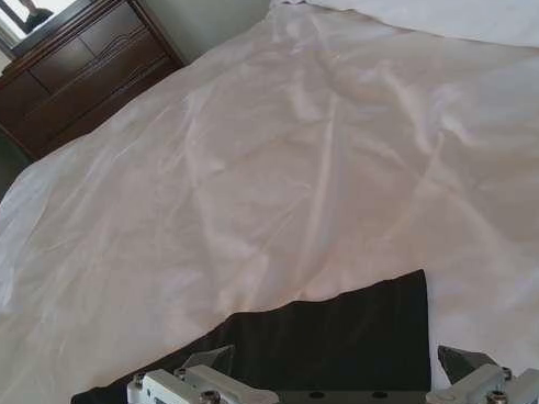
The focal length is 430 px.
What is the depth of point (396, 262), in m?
0.345
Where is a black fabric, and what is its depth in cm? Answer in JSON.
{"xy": [361, 339], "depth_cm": 30.7}
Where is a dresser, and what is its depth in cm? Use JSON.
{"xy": [110, 54], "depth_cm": 251.4}
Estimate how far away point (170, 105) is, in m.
1.057
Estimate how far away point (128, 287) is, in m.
0.547
